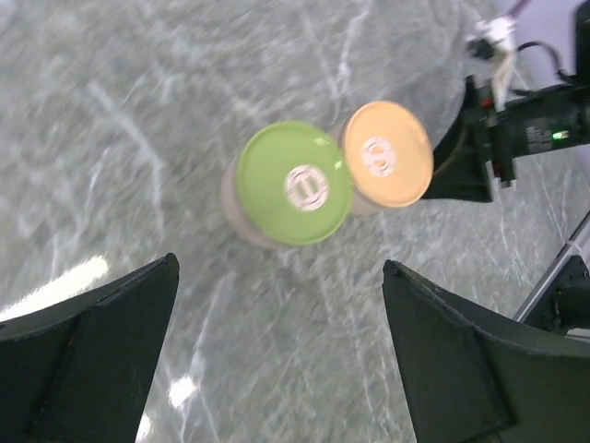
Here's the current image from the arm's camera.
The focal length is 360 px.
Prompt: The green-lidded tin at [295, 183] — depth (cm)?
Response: 33.3 centimetres

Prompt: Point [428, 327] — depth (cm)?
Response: 10.0 centimetres

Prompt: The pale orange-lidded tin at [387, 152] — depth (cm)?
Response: 37.7 centimetres

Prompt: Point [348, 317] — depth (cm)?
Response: 41.7 centimetres

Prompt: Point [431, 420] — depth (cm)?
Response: 9.7 centimetres

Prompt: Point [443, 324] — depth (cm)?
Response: 8.9 centimetres

